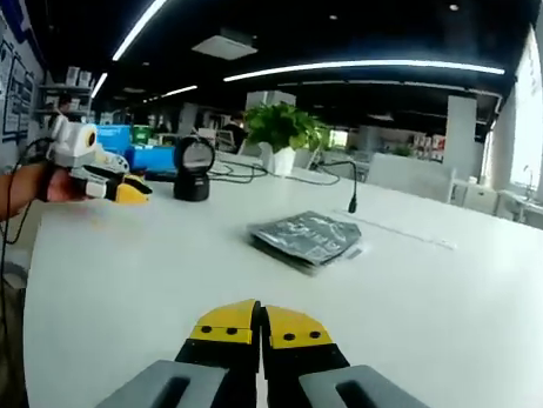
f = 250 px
Input: Compute the depth of the surface at (427, 131) in camera coordinates.
Output: 4.25 meters
Input: Camera distance of the surface at (185, 92)?
Output: 5.02 meters
Input: i need the depth for the surface at (294, 89)
Output: 5.07 meters
